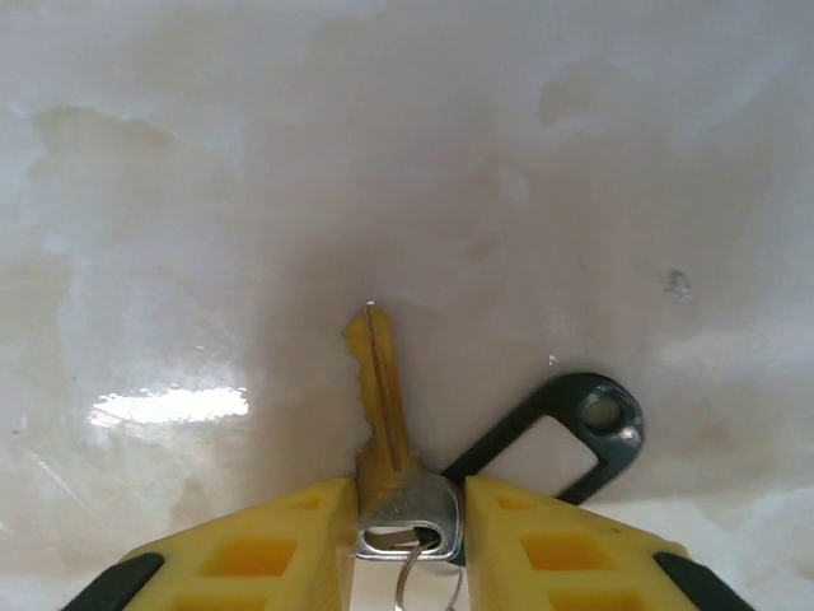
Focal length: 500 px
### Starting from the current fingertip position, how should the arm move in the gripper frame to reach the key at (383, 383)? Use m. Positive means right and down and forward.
(-0.005, -0.024, 0.003)

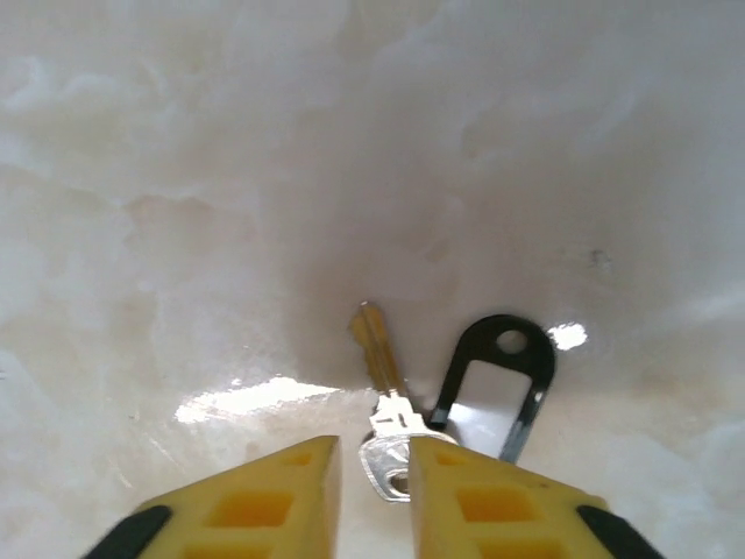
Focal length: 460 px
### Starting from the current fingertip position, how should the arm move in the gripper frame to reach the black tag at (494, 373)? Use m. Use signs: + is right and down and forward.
(0.027, -0.009, 0.016)

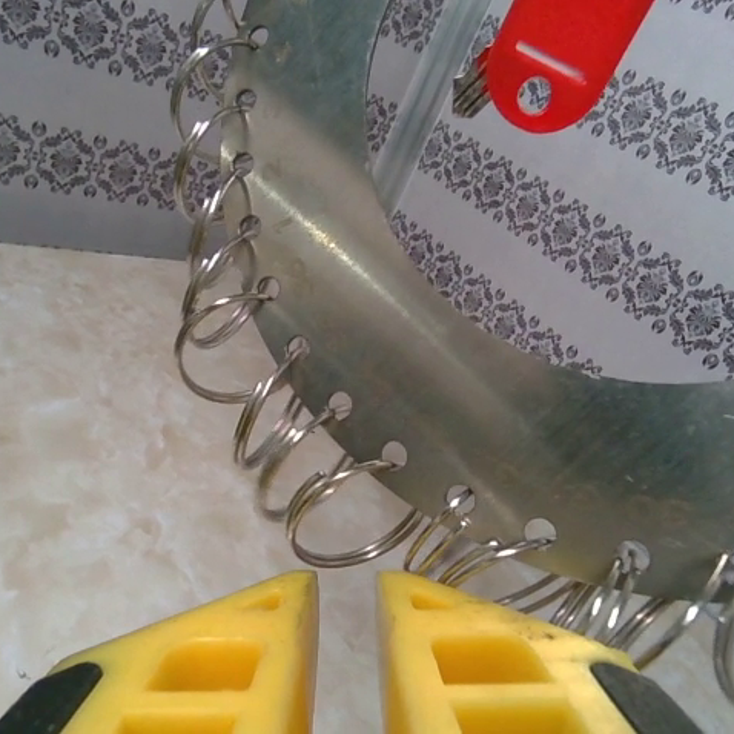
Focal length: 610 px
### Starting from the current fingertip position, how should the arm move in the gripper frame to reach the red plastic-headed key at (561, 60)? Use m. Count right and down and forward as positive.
(0.037, -0.076, 0.050)

